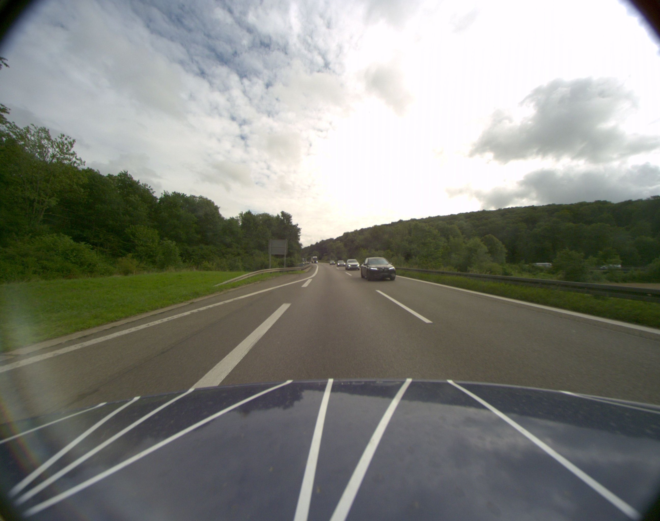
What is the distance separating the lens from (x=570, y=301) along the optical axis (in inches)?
257

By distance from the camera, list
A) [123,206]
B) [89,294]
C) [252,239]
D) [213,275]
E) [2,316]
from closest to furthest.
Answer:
1. [2,316]
2. [89,294]
3. [213,275]
4. [123,206]
5. [252,239]

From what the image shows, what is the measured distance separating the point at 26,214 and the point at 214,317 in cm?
3728

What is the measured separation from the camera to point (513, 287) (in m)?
9.00

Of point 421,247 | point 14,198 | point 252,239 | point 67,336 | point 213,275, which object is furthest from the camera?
point 421,247

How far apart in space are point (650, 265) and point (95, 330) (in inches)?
5405

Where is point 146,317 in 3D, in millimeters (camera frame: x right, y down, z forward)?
(-5803, 1699, 7256)

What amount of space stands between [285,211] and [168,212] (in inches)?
1362

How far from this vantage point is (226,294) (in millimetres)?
11905

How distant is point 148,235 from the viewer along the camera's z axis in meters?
39.3

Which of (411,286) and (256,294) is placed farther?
(411,286)

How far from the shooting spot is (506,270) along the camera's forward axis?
5590 cm

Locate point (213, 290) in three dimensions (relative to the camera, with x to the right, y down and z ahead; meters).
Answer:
(-6.08, 1.41, 11.99)

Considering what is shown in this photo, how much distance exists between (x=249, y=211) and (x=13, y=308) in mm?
70963

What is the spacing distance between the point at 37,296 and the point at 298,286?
1119cm

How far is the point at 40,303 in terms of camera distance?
26.4 ft

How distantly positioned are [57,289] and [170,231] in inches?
1636

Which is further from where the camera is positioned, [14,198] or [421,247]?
[421,247]

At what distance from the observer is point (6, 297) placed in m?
8.57

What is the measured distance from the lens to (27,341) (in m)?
4.71

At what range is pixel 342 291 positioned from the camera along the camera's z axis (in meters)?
11.9

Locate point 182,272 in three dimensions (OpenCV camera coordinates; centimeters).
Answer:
(-1465, 88, 2276)

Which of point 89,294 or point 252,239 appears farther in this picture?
point 252,239
